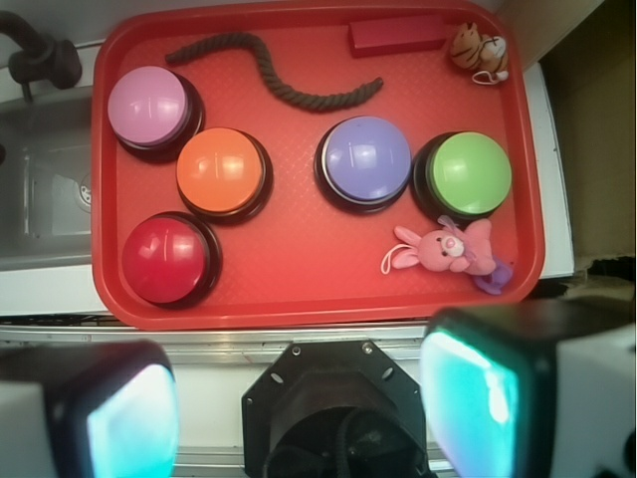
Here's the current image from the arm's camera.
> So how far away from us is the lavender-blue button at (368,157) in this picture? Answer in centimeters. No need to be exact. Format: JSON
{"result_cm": 27}
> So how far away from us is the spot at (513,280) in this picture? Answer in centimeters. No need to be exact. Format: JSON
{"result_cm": 29}
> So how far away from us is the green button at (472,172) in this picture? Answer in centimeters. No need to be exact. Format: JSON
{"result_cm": 27}
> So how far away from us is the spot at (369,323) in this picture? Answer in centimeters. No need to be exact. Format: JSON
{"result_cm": 29}
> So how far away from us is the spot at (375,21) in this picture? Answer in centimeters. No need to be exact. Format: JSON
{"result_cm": 30}
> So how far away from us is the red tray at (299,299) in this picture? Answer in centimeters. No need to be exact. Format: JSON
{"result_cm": 29}
